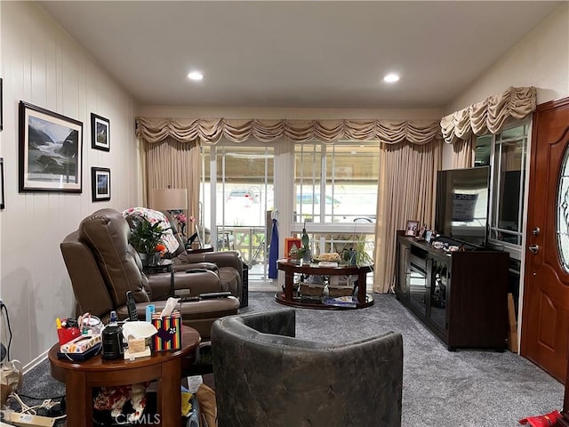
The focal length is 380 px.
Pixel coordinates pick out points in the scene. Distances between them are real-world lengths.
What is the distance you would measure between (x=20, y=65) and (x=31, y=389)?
2.05m

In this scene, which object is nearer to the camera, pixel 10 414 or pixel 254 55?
pixel 10 414

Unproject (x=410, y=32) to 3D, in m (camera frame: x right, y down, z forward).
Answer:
(0.94, -1.35, 2.87)

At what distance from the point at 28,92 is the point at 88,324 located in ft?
5.86

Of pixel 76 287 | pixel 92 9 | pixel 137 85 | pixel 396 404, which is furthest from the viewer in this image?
pixel 137 85

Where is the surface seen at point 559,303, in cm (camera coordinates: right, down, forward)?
(186, 61, 259)

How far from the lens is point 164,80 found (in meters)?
3.97

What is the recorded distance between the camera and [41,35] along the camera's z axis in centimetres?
269

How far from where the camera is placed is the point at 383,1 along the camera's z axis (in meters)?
2.46

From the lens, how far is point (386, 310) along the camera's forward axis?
4.24 meters

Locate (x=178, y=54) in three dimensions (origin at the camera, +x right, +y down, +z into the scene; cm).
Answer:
(-92, -138, 332)

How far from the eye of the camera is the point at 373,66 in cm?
352

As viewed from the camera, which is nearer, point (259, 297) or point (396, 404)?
point (396, 404)

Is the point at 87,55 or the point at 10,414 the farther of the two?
the point at 87,55

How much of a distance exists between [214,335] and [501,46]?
3.15m

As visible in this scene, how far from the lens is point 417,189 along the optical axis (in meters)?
4.86

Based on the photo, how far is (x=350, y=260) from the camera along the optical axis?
4379 millimetres

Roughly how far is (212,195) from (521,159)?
347cm

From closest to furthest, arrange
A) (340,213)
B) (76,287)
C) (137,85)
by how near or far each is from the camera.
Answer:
(76,287) → (137,85) → (340,213)

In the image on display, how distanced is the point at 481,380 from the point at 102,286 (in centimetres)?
252

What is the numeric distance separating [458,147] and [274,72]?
2.16 m

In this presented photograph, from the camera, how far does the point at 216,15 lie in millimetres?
2666

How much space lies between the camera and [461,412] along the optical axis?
2.22 m
